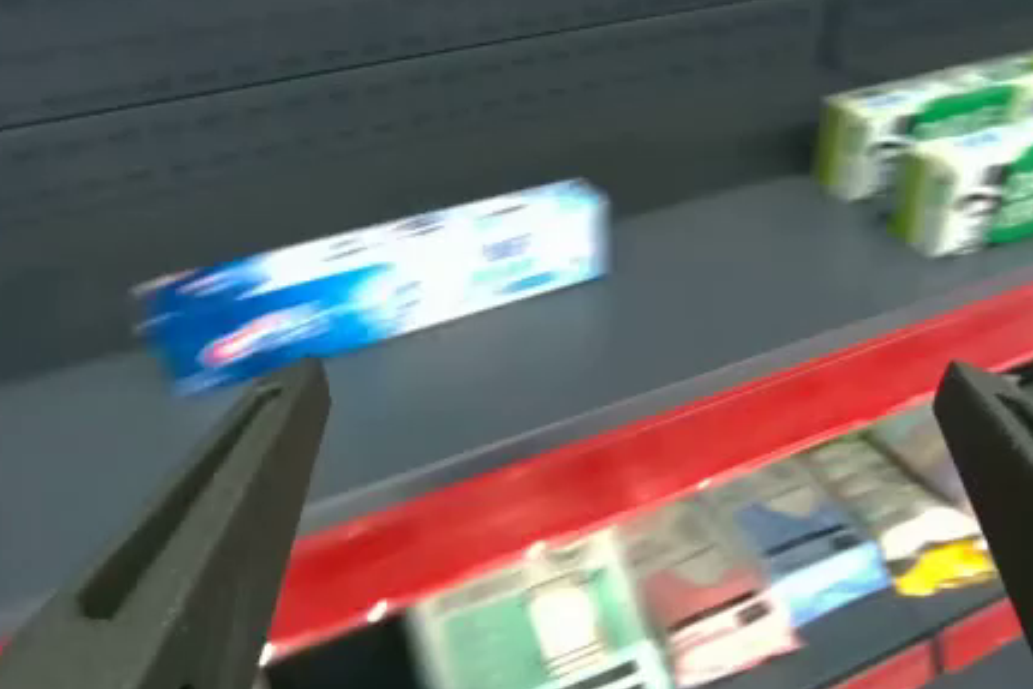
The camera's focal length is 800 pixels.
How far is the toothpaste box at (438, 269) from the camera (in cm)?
35.7
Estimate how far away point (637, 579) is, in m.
0.714
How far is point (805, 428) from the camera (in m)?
0.366
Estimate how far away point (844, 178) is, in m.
0.453
